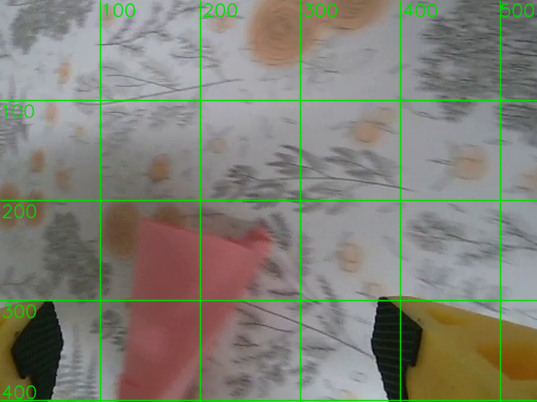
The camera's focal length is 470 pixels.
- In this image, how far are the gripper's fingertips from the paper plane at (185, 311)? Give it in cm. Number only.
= 18.7
